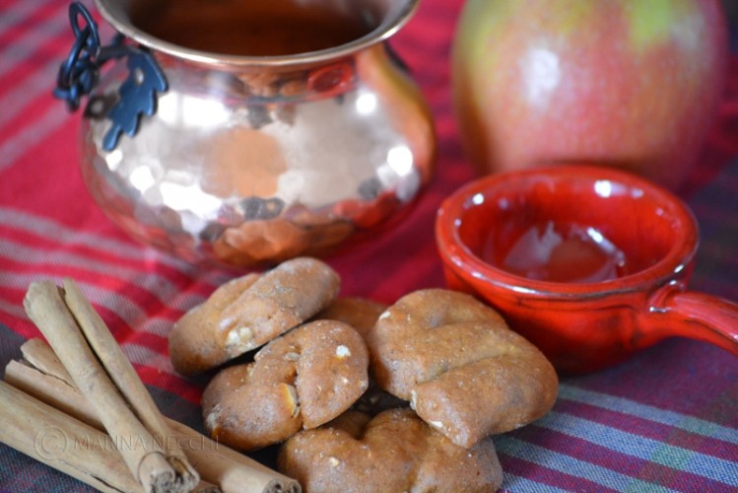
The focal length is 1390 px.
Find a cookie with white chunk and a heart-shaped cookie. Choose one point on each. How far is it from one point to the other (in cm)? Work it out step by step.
Cookie with white chunk: pixel (250, 313), depth ≈ 34.1 cm
Heart-shaped cookie: pixel (459, 366), depth ≈ 33.4 cm
Offset across the image ≈ 5.2 cm
Depth offset = 34.1 - 33.4 = 0.7 cm
Distance = √(offset across the image² + depth offset²) = √(5.2² + 0.7²) = 5.2 cm
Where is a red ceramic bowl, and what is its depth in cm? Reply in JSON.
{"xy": [580, 263], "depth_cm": 39.0}
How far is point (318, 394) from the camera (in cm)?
32.3
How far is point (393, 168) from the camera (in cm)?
38.8
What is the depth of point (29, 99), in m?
0.493
